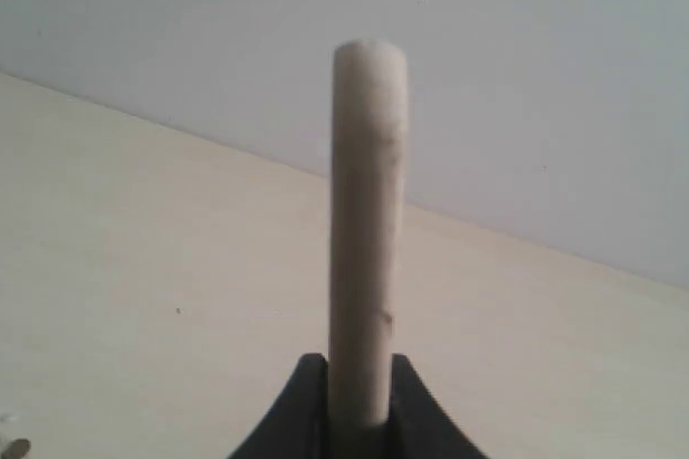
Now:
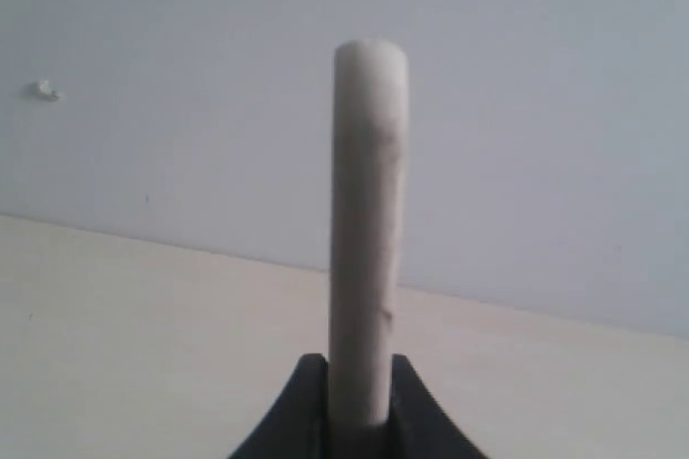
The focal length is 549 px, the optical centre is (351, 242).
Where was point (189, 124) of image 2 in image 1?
out of view
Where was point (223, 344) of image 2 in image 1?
[91, 188]
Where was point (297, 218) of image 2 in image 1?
[204, 83]
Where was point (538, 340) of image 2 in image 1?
[454, 248]
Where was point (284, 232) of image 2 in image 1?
[189, 99]
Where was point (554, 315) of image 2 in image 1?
[477, 233]
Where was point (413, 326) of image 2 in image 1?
[319, 214]
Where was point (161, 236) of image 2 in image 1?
[51, 87]
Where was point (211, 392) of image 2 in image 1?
[60, 223]
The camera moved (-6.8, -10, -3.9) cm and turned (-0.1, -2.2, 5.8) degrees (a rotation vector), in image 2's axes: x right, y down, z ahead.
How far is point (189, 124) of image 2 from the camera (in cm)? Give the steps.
Match in image 1: out of view, so can't triangulate
Estimated depth: about 45.8 cm
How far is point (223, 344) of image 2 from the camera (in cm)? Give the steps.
Match in image 1: (91, 188)
Lens distortion: small
Corrected for the turn = (91, 188) rotated by (0.1, 2.2, -5.8) degrees = (112, 213)
Shift in y = 213 - 344 = -131 px
Pixels from centre = 213 - 242 = -29 px
Depth = (focal length * move down - pixels from centre * move ahead) / shift = (549 * (-10) - (-29) * (-3.9)) / (-131) = (-5490 - 113.1) / (-131) = -5603.1 / (-131) = 42.8 cm
